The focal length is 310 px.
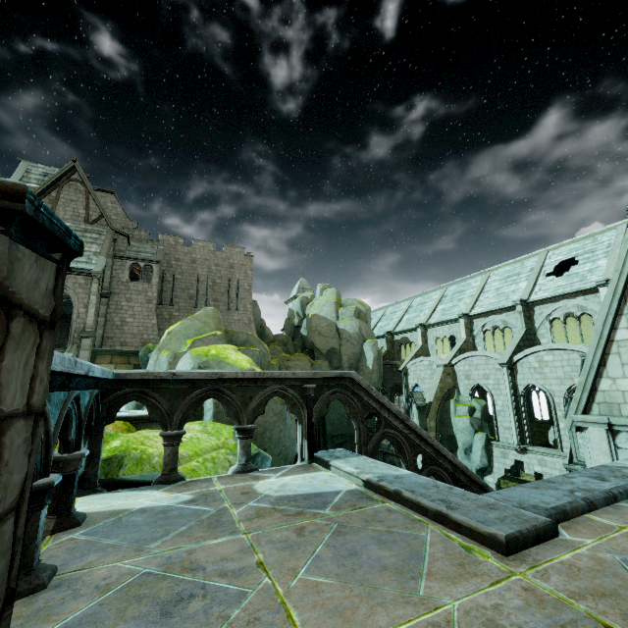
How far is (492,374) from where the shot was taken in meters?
26.1

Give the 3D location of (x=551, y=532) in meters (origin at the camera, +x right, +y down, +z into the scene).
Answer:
(1.63, 1.50, 2.16)

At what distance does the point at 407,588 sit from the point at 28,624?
1.83m

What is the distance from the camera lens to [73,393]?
2266mm

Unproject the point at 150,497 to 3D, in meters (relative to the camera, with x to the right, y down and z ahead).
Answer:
(-1.60, 1.80, 3.08)

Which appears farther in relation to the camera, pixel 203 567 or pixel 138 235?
pixel 138 235

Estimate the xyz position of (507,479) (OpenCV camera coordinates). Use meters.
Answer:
(24.09, 20.55, 39.03)

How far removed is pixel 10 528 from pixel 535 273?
3546 centimetres

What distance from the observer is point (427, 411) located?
27.4 m

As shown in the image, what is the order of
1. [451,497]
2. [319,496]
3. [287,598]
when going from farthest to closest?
[319,496]
[451,497]
[287,598]

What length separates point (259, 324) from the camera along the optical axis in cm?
4512

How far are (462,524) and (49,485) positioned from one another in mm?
2657

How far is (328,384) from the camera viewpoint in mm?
4680

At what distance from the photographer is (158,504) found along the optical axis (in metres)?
2.90

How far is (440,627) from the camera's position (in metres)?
1.40

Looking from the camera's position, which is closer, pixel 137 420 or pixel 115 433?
pixel 115 433

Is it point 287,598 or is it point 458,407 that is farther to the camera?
point 458,407

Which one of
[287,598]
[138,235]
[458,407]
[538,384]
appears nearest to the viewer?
[287,598]

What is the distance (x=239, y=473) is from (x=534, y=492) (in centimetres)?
309

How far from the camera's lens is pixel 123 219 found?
35.5 metres

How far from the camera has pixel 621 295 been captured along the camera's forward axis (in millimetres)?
8352

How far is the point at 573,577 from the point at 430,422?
1103 inches

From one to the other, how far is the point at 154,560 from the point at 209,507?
86 centimetres
